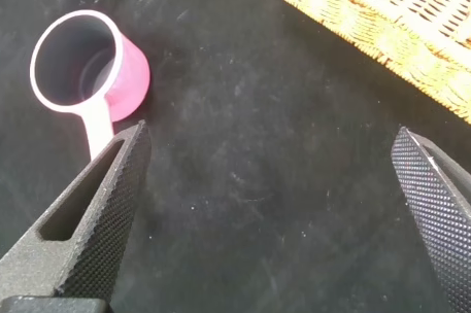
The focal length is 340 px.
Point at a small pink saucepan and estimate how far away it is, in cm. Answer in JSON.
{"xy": [89, 64], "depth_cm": 33.7}
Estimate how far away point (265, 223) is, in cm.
26.2
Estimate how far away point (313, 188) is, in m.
0.257
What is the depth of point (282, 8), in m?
0.291
